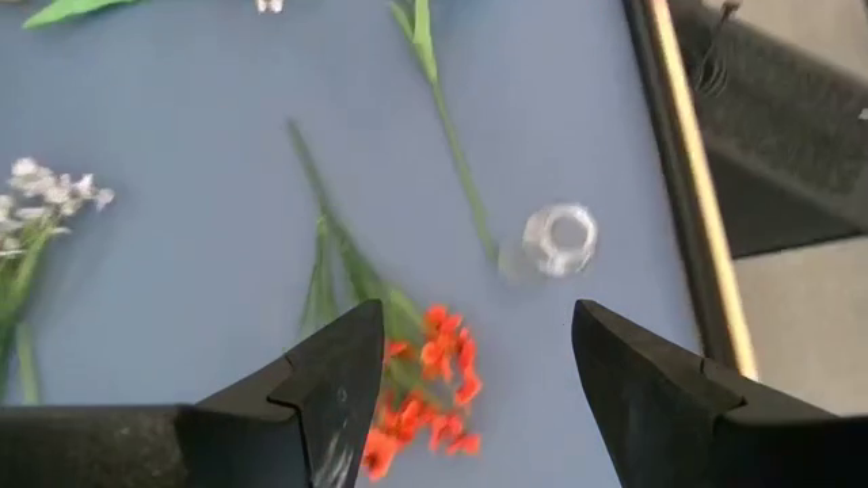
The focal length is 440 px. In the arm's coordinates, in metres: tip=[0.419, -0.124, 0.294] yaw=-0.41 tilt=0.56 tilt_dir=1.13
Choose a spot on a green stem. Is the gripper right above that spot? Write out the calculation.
Green stem: at (478, 209)
Going straight down, the gripper lands at: (445, 331)
Error right in the image ≈ 0.029 m
Error up in the image ≈ 0.113 m
Image right, in the arm's axes = (cos(yaw), sin(yaw)) = (cos(-0.41), sin(-0.41)) = (0.917, -0.399)
Image up, in the arm's axes = (-sin(yaw), cos(yaw)) = (0.399, 0.917)
Move = error right * image right + error up * image up = 0.029 * (0.917, -0.399) + 0.113 * (0.399, 0.917) = (0.072, 0.092) m
Target = tip + move = (0.419, -0.124) + (0.072, 0.092) = (0.491, -0.032) m
Distance to move = sqrt(0.072^2 + 0.092^2) = 0.117 m
Lined up (within 0.02 m)? 0.117 >= 0.02, so no
